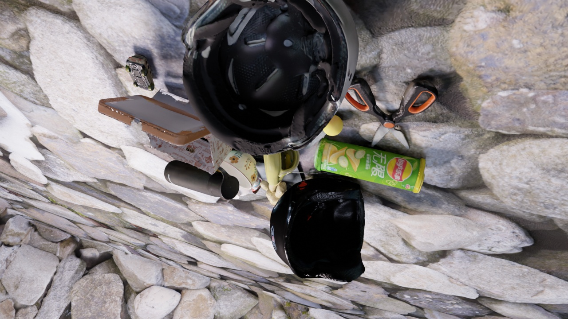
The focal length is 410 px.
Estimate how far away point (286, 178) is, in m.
1.036
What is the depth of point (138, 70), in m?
0.812
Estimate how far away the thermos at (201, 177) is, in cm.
105.4
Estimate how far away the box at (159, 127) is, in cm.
81.6
